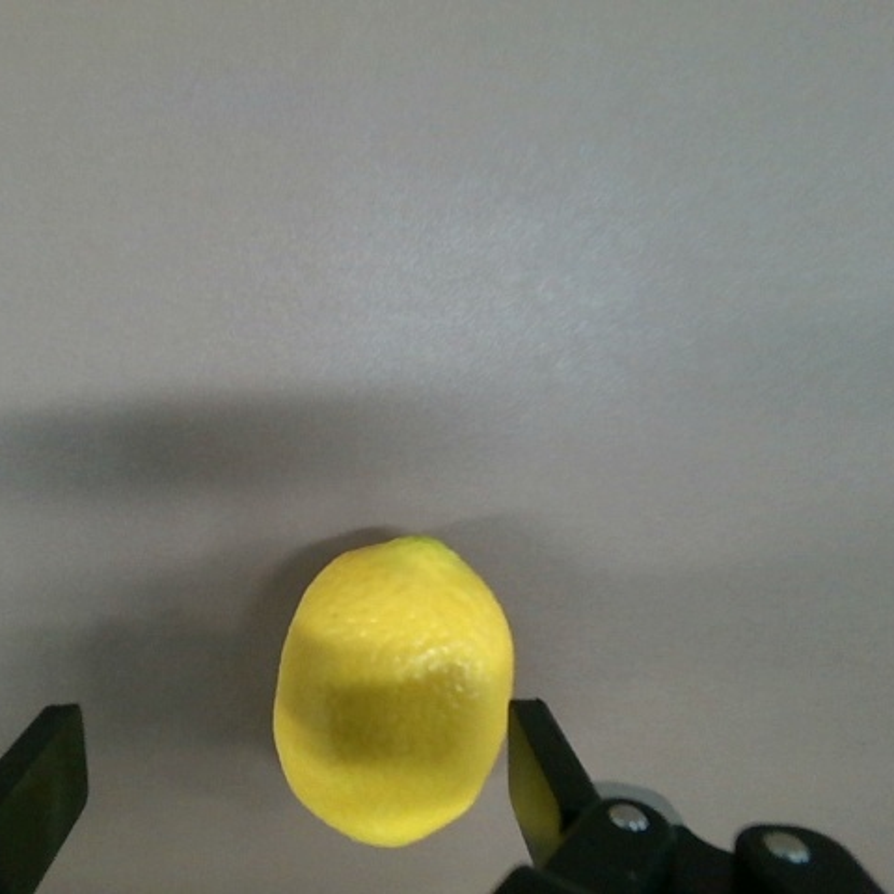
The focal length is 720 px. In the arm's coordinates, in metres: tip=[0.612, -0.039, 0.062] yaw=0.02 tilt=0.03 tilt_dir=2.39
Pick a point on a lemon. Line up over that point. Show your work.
Lemon: pixel (395, 688)
Where the gripper would land: (301, 693)
Offset right in the image ≈ 0.023 m
Offset up in the image ≈ 0.004 m
Image right, in the arm's axes = (cos(yaw), sin(yaw)) = (cos(0.02), sin(0.02)) = (1.000, 0.020)
Image up, in the arm's axes = (-sin(yaw), cos(yaw)) = (-0.020, 1.000)
Move = offset right * image right + offset up * image up = 0.023 * (1.000, 0.020) + 0.004 * (-0.020, 1.000) = (0.023, 0.004) m
Target = tip + move = (0.612, -0.039) + (0.023, 0.004) = (0.635, -0.035) m
Distance to move = sqrt(0.023^2 + 0.004^2) = 0.023 m
Already lined up (within 0.02 m)? 0.023 >= 0.02, so no
